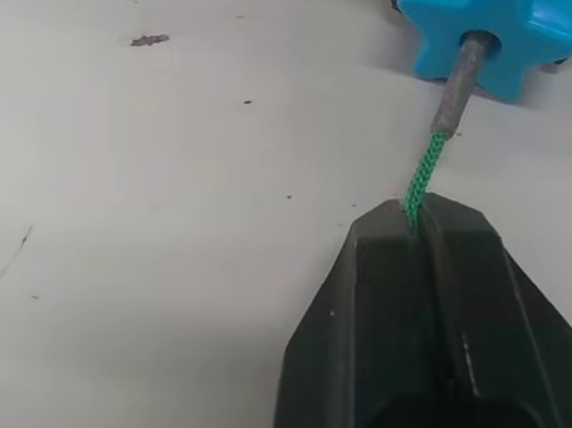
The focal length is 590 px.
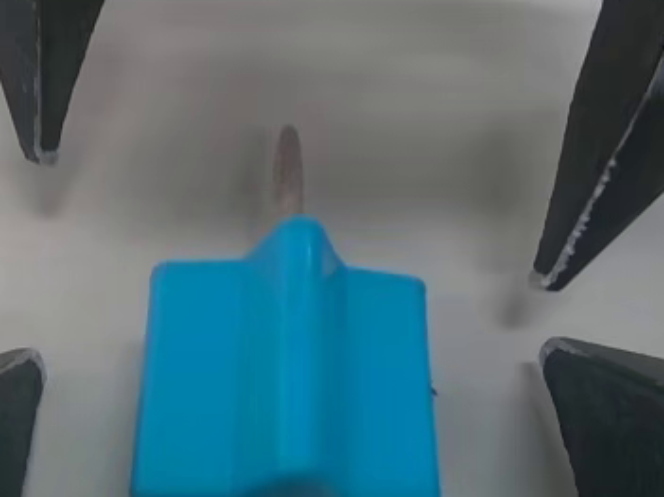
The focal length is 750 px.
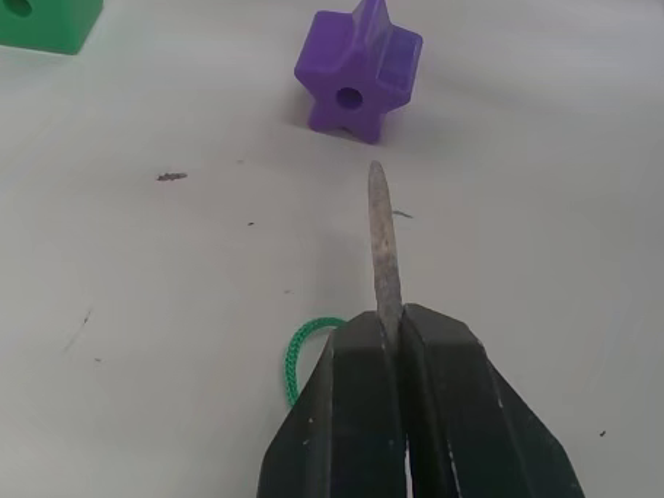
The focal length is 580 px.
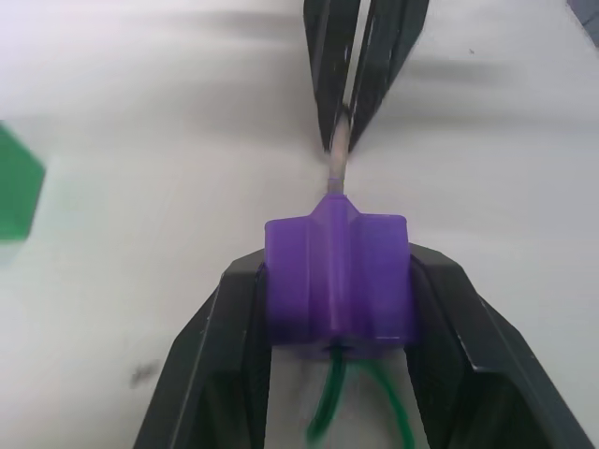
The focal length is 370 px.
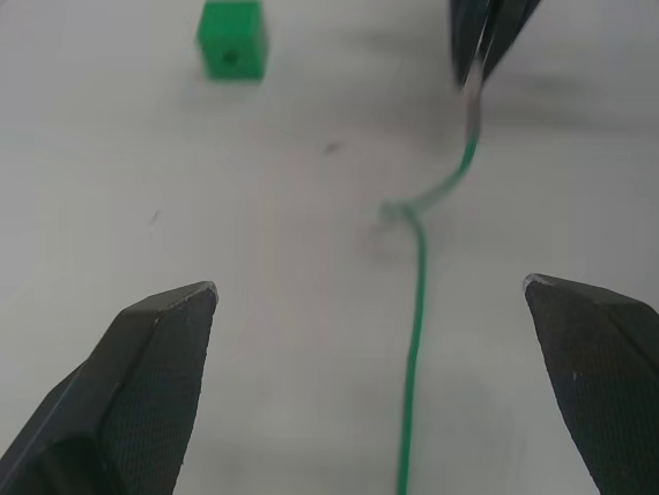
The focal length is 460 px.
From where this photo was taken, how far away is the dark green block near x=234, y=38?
around 25.1 centimetres
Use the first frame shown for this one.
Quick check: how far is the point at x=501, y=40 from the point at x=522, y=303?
around 5.1 centimetres
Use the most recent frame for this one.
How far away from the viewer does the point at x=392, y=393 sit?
around 16.6 centimetres
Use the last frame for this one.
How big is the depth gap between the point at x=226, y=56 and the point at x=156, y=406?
around 19.2 centimetres
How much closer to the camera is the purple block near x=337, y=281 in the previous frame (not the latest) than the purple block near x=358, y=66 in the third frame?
7.6 centimetres
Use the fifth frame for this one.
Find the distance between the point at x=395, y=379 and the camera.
around 16.9 centimetres
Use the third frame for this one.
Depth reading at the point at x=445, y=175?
around 16.5 centimetres
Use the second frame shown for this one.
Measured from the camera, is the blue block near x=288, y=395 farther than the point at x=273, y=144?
no
